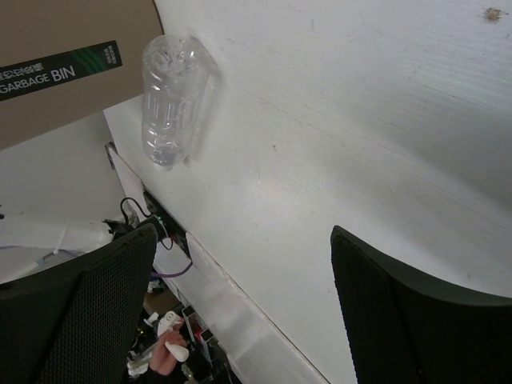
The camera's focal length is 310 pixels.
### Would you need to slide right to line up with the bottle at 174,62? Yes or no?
no

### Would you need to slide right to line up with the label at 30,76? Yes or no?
no

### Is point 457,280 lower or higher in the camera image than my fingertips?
lower

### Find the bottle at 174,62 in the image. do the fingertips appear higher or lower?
lower

